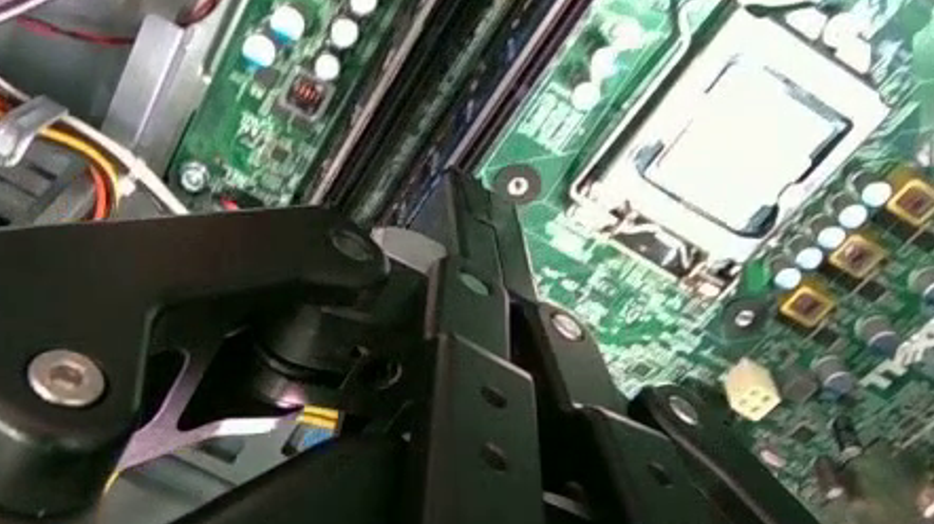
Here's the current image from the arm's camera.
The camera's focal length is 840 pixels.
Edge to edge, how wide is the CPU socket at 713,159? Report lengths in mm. approx. 55 mm
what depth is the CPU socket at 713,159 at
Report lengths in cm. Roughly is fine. approx. 20 cm
